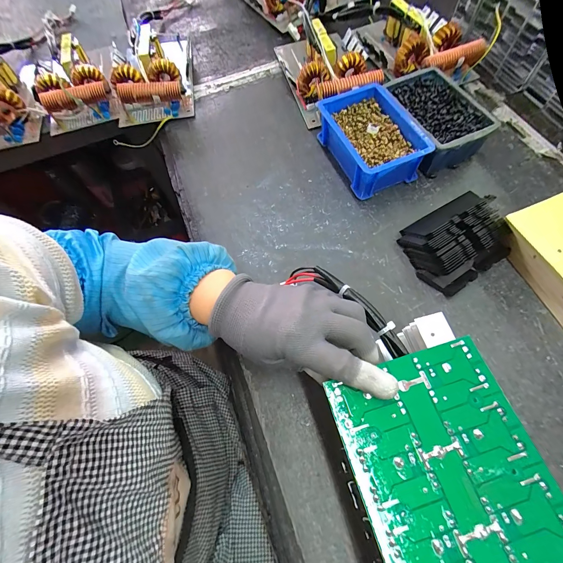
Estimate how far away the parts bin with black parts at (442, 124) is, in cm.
42.0
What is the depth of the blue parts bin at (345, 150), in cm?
41.1
